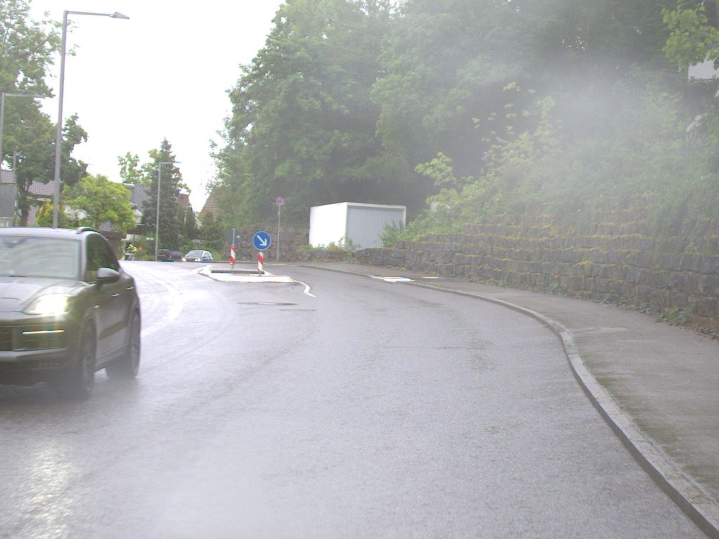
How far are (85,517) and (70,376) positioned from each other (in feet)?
23.6

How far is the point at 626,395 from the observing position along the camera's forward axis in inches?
735

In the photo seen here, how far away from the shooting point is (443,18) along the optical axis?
79396 millimetres

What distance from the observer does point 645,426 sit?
51.7ft

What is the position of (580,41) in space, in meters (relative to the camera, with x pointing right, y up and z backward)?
(9.64, 9.86, -79.23)

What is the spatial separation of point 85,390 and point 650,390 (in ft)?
19.6

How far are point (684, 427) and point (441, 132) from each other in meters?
60.7

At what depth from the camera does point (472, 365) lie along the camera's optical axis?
81.5 ft

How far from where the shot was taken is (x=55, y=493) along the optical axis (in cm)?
1124

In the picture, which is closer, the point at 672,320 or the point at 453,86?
the point at 672,320

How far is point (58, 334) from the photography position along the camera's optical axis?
1739 centimetres

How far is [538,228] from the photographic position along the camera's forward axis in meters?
57.7

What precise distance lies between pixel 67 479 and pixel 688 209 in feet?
90.4

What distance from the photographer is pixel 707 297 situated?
33168 mm

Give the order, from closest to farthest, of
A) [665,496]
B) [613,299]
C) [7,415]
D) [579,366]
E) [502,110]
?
[665,496], [7,415], [579,366], [613,299], [502,110]

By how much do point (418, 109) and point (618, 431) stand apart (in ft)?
201

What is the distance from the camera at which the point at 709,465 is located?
41.8 feet

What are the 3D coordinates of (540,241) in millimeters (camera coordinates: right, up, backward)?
(5662, 874, -57042)

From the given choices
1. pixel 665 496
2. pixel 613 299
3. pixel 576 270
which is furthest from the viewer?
pixel 576 270

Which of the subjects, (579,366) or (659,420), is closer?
(659,420)

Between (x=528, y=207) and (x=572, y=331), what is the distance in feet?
86.7

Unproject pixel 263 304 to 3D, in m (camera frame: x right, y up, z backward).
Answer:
(-3.11, -1.14, -59.20)

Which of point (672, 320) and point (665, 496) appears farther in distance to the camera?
point (672, 320)
